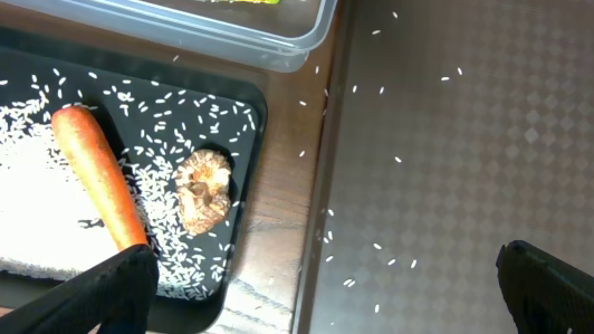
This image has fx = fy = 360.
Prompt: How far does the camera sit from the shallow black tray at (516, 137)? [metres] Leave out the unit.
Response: 0.333

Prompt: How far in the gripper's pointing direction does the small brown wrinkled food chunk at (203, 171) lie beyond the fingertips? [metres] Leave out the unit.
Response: 0.169

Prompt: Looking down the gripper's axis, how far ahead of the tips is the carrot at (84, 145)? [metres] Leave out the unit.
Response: 0.163

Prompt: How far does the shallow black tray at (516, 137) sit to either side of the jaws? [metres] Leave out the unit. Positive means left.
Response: -0.173

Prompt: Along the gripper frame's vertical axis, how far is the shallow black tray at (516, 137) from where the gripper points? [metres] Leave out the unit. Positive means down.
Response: 0.078

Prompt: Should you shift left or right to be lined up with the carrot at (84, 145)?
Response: left

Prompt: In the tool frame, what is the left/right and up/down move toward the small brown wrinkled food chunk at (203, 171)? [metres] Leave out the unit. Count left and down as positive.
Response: [0.097, 0.078]

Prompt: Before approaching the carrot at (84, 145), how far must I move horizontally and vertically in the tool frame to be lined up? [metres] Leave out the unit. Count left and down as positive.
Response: [0.180, 0.053]

